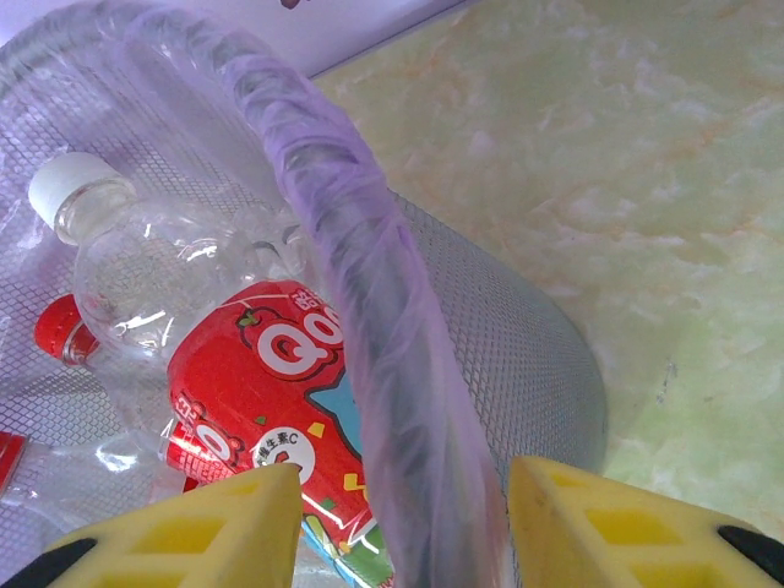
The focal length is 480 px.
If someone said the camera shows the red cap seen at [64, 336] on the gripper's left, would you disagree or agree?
agree
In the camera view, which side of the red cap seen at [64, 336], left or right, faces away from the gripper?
left
